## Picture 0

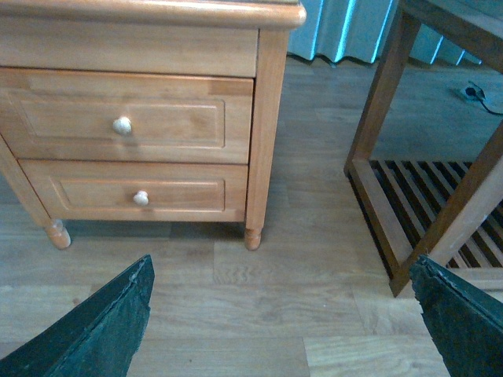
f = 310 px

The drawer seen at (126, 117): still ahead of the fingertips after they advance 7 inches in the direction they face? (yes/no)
Yes.
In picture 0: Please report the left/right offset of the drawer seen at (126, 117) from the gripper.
Left 7.5 inches.
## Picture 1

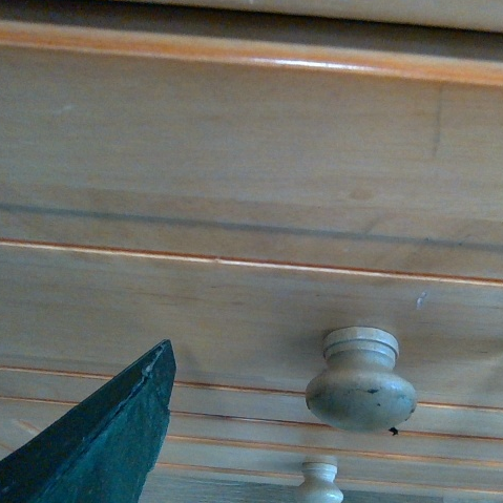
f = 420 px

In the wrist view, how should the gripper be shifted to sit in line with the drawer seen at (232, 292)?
Left 0.9 inches and up 0.8 inches.
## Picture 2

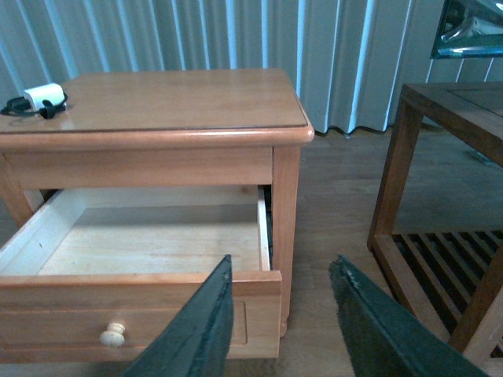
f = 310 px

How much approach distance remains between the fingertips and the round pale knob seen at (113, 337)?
5.2 inches.
